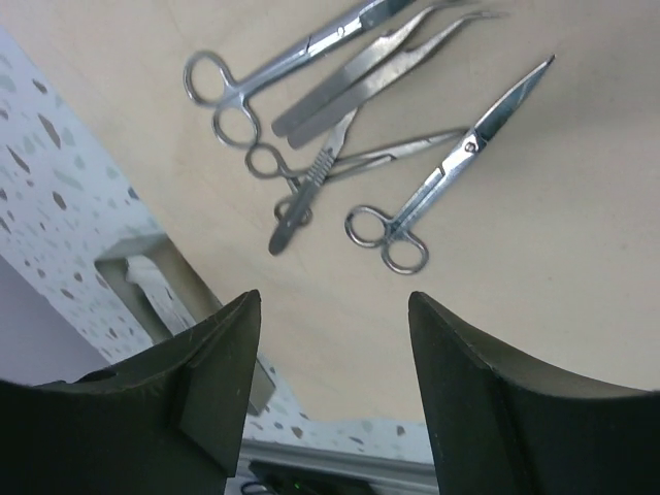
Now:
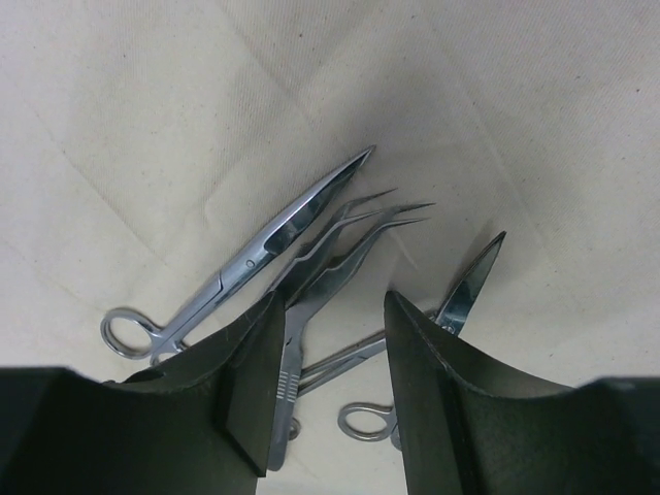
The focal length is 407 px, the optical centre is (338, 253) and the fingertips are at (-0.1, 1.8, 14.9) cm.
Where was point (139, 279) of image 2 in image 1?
[238, 24]
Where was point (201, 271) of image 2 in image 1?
[294, 31]
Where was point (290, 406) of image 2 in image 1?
[312, 193]
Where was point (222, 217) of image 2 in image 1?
out of view
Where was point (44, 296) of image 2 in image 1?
[149, 19]
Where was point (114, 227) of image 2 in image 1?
out of view
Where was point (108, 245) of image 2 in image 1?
out of view
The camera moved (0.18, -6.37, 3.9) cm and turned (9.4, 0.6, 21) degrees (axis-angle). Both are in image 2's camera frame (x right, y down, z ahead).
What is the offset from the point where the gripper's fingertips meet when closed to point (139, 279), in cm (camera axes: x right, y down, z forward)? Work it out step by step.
Match in image 1: (238, 24)
Lens distortion: small
Without the rotation = (238, 24) rotated by (-9.4, -0.6, -21) degrees = (181, 150)
Shift in y = 150 - 279 = -129 px
Pixels from centre = 150 - 253 = -103 px
Depth = (focal length * move down - pixels from centre * move ahead) / shift = (407 * (-6.37) - (-103) * 3.9) / (-129) = (-2592.59 - (-401.7)) / (-129) = -2190.89 / (-129) = 17.0 cm
Right of the camera = (x - centre x) * depth / focal length = (139 - 338) * 17.0 / 407 = -8.3 cm
Down from the camera = (y - centre y) * depth / focal length = (279 - 253) * 17.0 / 407 = 1.1 cm
Offset = (right, down, depth) - fingertips = (-8.3, 1.1, 17.0) - (-0.1, 1.8, 14.9) = (-8.2, -0.7, 2.1) cm
Would the fingertips close on that exact spot? no
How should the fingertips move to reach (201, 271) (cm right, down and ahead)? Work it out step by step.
Match in image 1: (294, 31)
Lens distortion: small
Without the rotation = (294, 31) rotated by (-9.4, -0.6, -21) degrees = (233, 138)
Shift in y = 138 - 271 = -133 px
Pixels from centre = 138 - 253 = -115 px
Depth = (focal length * move down - pixels from centre * move ahead) / shift = (407 * (-6.37) - (-115) * 3.9) / (-133) = (-2592.59 - (-448.5)) / (-133) = -2144.09 / (-133) = 16.1 cm
Right of the camera = (x - centre x) * depth / focal length = (201 - 338) * 16.1 / 407 = -5.4 cm
Down from the camera = (y - centre y) * depth / focal length = (271 - 253) * 16.1 / 407 = 0.7 cm
Offset = (right, down, depth) - fingertips = (-5.4, 0.7, 16.1) - (-0.1, 1.8, 14.9) = (-5.3, -1.1, 1.2) cm
Would the fingertips close on that exact spot? no
